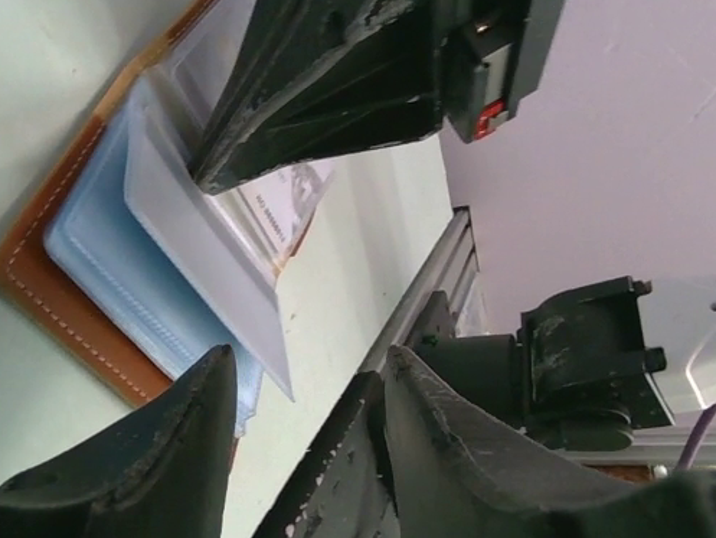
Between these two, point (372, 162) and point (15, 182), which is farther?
point (372, 162)

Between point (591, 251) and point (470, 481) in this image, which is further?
point (591, 251)

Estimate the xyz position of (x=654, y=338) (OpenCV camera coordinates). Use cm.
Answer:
(16.0, 3.8, 34.4)

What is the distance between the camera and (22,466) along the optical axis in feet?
0.433

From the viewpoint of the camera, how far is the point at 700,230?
64.4 cm

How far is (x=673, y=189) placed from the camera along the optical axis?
0.638 metres

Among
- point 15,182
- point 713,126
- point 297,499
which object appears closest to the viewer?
point 15,182

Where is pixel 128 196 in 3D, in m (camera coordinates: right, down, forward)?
(-0.056, -0.018, 0.149)

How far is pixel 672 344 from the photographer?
0.337m

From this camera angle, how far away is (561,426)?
0.360 m

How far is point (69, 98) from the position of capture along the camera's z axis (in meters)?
0.159

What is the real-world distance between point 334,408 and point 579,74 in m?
0.469

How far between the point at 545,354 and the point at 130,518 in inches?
13.29

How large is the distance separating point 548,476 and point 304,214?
0.660 ft

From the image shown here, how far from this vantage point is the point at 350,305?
33.5 centimetres

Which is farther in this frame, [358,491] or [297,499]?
[358,491]

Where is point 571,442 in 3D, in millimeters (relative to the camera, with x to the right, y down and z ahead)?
(121, 99, 359)

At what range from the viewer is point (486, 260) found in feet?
2.355

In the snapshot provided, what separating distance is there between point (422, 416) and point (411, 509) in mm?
17

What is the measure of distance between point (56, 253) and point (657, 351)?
0.306 m

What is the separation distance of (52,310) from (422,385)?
0.089m

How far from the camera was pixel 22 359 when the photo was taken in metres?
0.135

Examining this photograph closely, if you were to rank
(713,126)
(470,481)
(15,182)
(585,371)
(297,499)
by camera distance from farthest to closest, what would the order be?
(713,126)
(585,371)
(297,499)
(15,182)
(470,481)
